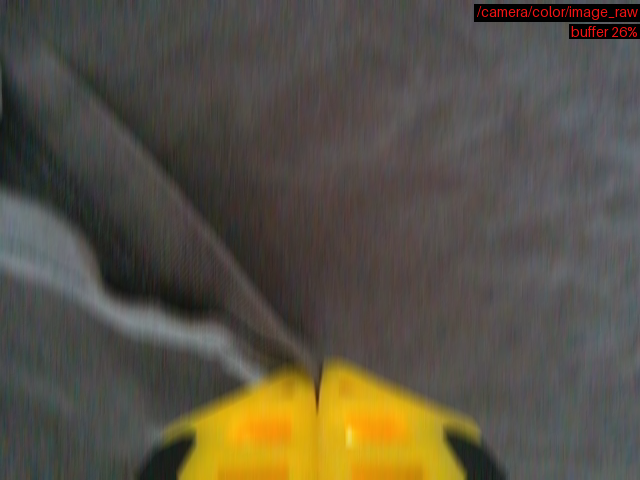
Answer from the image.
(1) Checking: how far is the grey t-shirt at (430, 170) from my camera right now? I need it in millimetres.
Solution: 123 mm
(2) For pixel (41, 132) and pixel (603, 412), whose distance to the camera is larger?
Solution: pixel (603, 412)
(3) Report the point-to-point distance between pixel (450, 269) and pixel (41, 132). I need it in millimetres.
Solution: 128 mm
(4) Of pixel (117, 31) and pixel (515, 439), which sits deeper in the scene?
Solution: pixel (515, 439)
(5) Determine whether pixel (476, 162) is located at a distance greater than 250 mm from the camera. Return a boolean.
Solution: false
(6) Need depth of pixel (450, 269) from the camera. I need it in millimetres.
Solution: 129 mm
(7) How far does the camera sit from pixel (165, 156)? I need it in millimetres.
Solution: 115 mm
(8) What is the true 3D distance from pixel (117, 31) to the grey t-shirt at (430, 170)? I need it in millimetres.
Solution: 100 mm
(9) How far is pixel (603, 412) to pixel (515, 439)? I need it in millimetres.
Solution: 34 mm
